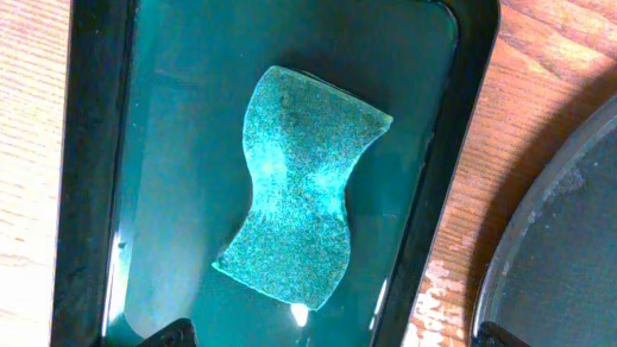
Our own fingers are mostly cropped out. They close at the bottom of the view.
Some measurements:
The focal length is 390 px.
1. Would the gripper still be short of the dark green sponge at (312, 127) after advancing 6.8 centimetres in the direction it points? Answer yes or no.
yes
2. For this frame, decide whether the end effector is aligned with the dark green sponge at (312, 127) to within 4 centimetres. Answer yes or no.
yes
